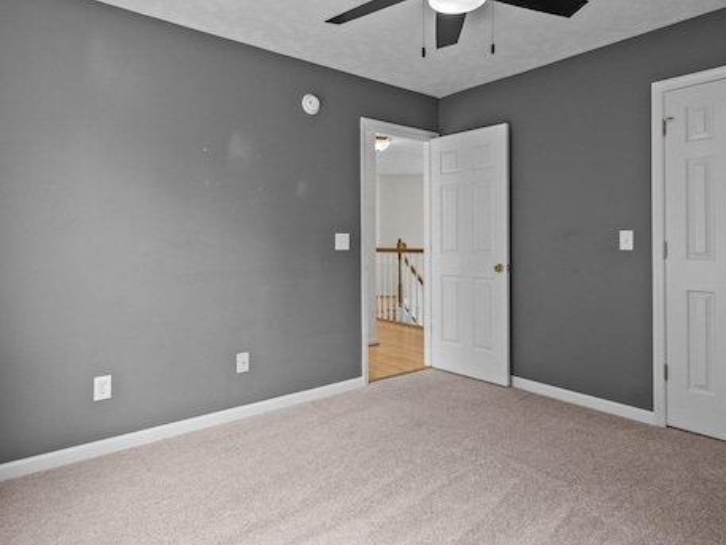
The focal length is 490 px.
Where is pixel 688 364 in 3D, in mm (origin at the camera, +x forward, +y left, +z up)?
(2981, -1975, -551)

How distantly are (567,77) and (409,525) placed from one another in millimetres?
3080

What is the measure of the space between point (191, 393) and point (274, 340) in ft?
2.07

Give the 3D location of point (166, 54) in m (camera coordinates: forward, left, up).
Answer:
(2.87, 1.19, 1.32)

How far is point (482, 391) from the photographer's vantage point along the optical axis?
12.6 feet

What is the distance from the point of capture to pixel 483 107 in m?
4.03

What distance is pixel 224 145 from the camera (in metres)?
3.14

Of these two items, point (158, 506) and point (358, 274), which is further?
point (358, 274)

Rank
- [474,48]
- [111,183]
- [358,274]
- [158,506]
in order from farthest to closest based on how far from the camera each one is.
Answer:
1. [358,274]
2. [474,48]
3. [111,183]
4. [158,506]

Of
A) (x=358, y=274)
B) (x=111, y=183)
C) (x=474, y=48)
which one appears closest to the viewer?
(x=111, y=183)

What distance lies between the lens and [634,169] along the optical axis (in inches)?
124

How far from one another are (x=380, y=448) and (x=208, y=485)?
929 mm

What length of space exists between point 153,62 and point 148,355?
1725mm

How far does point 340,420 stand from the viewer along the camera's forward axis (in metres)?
3.27

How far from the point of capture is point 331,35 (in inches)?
120

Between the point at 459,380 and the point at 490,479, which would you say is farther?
the point at 459,380

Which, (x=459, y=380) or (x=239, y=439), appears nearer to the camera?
(x=239, y=439)

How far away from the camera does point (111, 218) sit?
2.74 metres

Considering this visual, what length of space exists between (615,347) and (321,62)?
2.89m

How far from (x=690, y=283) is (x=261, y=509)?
8.88 feet

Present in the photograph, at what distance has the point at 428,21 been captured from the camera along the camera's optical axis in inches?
111

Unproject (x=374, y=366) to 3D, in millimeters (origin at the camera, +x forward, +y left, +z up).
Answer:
(4612, -107, -859)

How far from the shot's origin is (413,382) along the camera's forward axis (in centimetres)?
410
